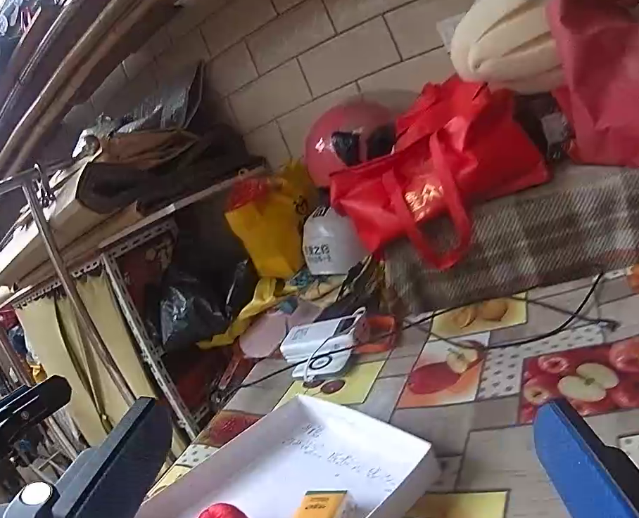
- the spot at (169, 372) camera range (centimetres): 123.8
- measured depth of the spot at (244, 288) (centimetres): 114.9
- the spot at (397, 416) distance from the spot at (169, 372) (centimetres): 93.4
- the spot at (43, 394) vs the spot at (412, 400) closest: spot at (43, 394)
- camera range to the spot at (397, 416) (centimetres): 50.0
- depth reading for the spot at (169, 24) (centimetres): 126.3
